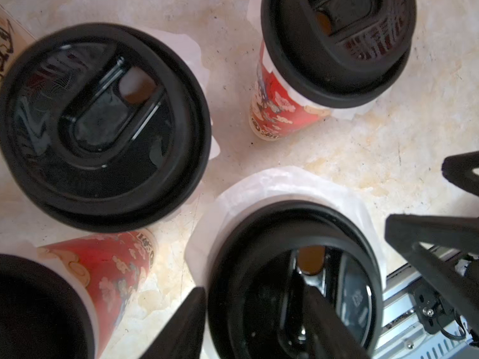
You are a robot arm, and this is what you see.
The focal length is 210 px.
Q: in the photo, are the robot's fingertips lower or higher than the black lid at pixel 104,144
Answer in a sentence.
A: The robot's fingertips are lower in the photo.
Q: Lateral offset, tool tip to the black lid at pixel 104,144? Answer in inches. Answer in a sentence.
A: The side-to-side move that centers the gripper on the black lid at pixel 104,144 is 2.4 inches to the left.
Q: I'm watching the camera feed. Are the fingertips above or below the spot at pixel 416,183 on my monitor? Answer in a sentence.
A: The fingertips appear below the spot at pixel 416,183 in the photo.
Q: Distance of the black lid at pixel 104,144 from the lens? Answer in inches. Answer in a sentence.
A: The camera's distance to the black lid at pixel 104,144 comes out to 3.5 inches.
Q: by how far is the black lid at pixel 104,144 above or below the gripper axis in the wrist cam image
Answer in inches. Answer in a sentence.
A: In the eye-in-hand camera, the up/down gap between the gripper's aim and the black lid at pixel 104,144 is 2.3 inches up.
